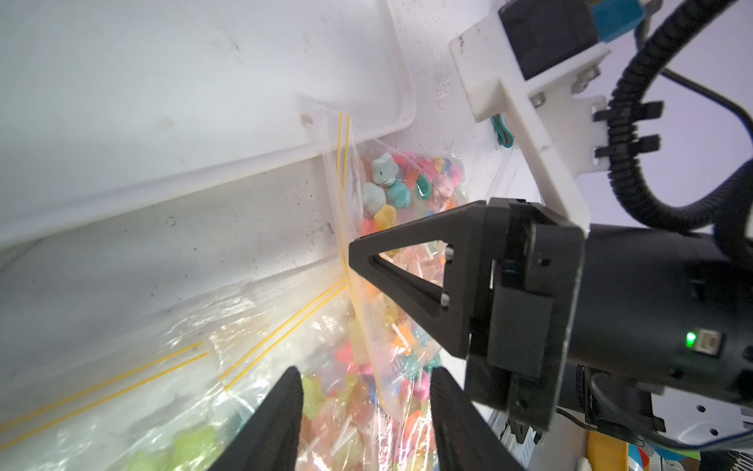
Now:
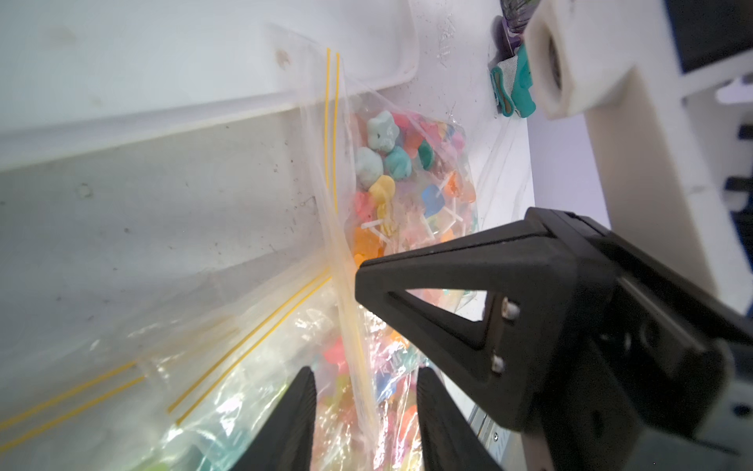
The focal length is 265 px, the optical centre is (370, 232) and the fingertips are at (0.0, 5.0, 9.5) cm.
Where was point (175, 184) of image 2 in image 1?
[228, 216]
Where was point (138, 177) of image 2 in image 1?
[204, 211]
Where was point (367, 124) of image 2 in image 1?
[372, 164]
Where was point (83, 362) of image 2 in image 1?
[163, 341]
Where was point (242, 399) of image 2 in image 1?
[270, 380]
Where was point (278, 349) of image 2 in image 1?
[298, 345]
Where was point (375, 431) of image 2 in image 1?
[380, 426]
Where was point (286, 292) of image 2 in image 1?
[305, 299]
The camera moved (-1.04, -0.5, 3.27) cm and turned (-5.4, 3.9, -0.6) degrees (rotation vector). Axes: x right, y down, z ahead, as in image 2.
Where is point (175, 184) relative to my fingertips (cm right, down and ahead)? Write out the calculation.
Same point in image 1: (228, 216)
Lens distortion: small
Without the rotation = (228, 216) rotated by (5.4, -3.9, 0.6) degrees = (202, 188)
Parallax in x = 202 - 175 = 27 px
Pixels from centre = 202 - 370 = -168 px
Depth = (focal length * move right - pixels from centre * move ahead) / parallax = (265 * (-1.04) - (-168) * 3.27) / 27 = (-275.6 - (-549.36)) / 27 = 273.76 / 27 = 10.1 cm
Right of the camera = (x - centre x) * depth / focal length = (175 - 370) * 10.1 / 265 = -7.4 cm
Down from the camera = (y - centre y) * depth / focal length = (184 - 232) * 10.1 / 265 = -1.8 cm
From the fingertips = (right, down, depth) - fingertips = (-7.4, -1.8, 10.1) - (0.0, 5.0, 9.5) = (-7.4, -6.8, 0.6) cm
If I closed now, would that point be between the fingertips? no
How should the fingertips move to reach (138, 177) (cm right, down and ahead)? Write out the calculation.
Same point in image 1: (204, 211)
Lens distortion: small
Without the rotation = (204, 211) rotated by (5.4, -3.9, 0.6) degrees = (176, 182)
Parallax in x = 176 - 138 = 38 px
Pixels from centre = 176 - 370 = -194 px
Depth = (focal length * move right - pixels from centre * move ahead) / parallax = (265 * (-1.04) - (-194) * 3.27) / 38 = (-275.6 - (-634.38)) / 38 = 358.78 / 38 = 9.4 cm
Right of the camera ≈ -8.3 cm
Down from the camera ≈ -1.8 cm
From the fingertips = (right, down, depth) - fingertips = (-8.3, -1.8, 9.4) - (0.0, 5.0, 9.5) = (-8.3, -6.8, -0.1) cm
If I closed now, would that point be between the fingertips? no
